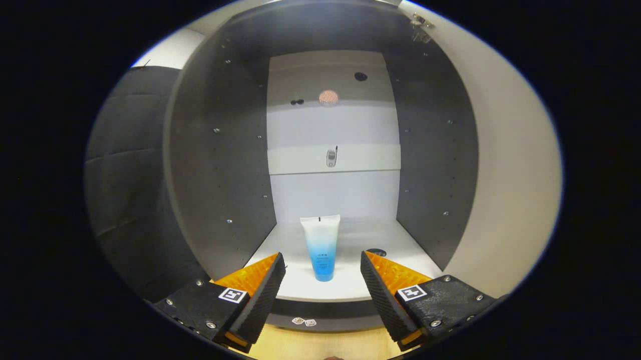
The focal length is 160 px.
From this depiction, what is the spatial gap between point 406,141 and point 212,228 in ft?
1.422

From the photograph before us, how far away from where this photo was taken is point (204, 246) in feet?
0.523

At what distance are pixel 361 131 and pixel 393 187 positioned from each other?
19.1 cm

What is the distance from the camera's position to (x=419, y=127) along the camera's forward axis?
270mm

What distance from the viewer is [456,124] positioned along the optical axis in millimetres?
159

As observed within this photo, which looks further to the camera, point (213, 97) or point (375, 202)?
point (375, 202)

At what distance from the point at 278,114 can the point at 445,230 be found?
476 millimetres

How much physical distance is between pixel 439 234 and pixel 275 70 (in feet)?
2.019

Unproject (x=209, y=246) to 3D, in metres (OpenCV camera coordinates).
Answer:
(-0.158, 0.094, 0.169)

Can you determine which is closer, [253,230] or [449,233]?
[449,233]

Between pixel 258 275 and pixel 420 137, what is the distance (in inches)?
13.98

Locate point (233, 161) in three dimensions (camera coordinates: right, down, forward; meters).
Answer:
(-0.160, -0.051, 0.253)

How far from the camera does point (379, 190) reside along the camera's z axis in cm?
42.1

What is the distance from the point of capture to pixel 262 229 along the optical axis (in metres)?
0.353

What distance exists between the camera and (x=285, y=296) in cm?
18.9

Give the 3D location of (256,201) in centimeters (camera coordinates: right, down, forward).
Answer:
(-15.1, 3.9, 34.2)

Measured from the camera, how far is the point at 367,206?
434 mm

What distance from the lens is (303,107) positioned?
1.251 ft

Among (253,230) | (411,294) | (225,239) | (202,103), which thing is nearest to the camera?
(411,294)

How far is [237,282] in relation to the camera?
0.274ft

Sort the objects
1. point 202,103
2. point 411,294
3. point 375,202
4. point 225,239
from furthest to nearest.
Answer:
point 375,202 > point 225,239 > point 202,103 > point 411,294

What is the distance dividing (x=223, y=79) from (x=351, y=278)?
1.441 ft

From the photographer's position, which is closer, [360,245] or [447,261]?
[447,261]
